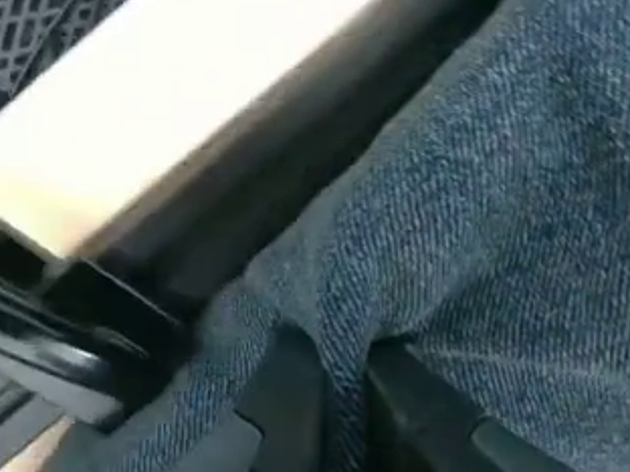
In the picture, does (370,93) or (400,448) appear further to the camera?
(370,93)

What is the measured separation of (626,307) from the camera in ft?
0.37

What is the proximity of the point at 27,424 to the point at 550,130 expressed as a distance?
102 mm

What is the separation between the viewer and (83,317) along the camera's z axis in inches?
4.11

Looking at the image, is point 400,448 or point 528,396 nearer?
point 400,448

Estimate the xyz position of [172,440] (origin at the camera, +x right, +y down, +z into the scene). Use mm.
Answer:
(-23, 33, 105)

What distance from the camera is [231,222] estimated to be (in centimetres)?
11.8

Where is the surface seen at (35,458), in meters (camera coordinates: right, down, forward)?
(-0.052, 0.041, 0.116)

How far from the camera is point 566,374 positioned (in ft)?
0.38

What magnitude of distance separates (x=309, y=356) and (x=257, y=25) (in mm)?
60

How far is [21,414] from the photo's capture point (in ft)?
0.37

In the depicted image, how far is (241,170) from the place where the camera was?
0.382 feet

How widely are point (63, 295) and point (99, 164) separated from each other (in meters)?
0.03

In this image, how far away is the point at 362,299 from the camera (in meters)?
0.10

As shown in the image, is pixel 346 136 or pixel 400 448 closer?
pixel 400 448

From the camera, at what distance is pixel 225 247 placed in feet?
0.39

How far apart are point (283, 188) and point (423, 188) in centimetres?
3.0

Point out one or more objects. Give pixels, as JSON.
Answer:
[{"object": "blue denim garment", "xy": [334, 404]}]
